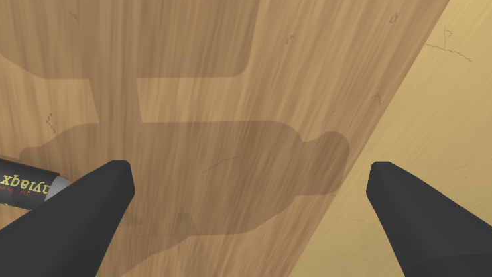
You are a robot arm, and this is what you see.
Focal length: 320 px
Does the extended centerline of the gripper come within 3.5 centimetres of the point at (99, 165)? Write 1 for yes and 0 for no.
0
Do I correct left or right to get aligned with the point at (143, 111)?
Left, that's it.
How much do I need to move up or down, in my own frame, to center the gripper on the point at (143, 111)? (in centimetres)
Move 1.3 centimetres up.
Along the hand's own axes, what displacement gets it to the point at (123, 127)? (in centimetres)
5.0 centimetres left, 0.6 centimetres up and 2.5 centimetres forward in the gripper frame.
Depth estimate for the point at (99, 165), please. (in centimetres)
13.7 centimetres, roughly.
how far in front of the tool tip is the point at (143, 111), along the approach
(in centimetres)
Approx. 2.4 centimetres.
